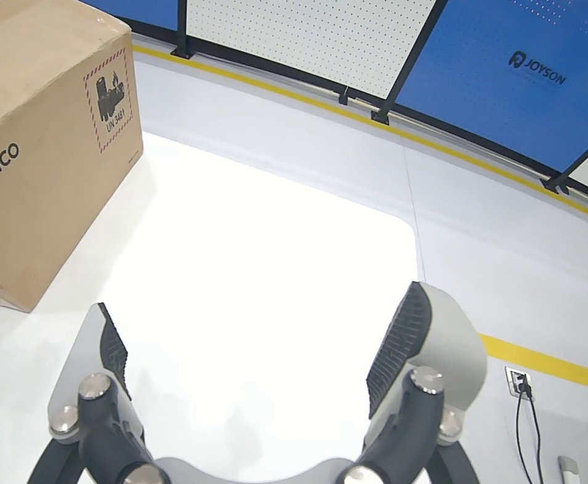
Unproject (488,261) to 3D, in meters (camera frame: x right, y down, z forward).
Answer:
(1.015, 0.114, 1.626)

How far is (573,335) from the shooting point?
1452 mm

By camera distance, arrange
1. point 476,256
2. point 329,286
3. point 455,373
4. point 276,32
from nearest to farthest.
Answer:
point 455,373 < point 329,286 < point 476,256 < point 276,32

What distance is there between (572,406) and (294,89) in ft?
7.747

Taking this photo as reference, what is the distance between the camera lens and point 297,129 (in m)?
1.921

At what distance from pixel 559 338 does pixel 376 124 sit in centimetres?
167.7

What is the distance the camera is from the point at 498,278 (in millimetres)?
1550

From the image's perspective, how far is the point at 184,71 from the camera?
6.602 feet

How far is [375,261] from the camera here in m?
0.438

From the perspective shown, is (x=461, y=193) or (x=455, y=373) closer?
(x=455, y=373)

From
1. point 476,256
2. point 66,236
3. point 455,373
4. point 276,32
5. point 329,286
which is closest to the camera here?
point 455,373

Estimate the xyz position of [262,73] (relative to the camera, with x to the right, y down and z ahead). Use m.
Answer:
(-0.247, -1.234, 2.289)

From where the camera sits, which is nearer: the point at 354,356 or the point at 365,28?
the point at 354,356

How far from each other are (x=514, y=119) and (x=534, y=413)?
6.778 ft

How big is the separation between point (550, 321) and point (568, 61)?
1.706 metres

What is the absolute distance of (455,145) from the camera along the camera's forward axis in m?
2.423

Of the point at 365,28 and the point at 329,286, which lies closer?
the point at 329,286

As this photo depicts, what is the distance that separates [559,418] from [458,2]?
7.293 ft

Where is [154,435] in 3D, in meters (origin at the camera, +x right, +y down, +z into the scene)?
(-0.122, 0.170, 0.231)

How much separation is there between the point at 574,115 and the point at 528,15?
2.693 feet

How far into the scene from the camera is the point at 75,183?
0.975 feet

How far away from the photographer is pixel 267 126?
1852 mm

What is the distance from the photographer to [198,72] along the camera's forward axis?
2.056m
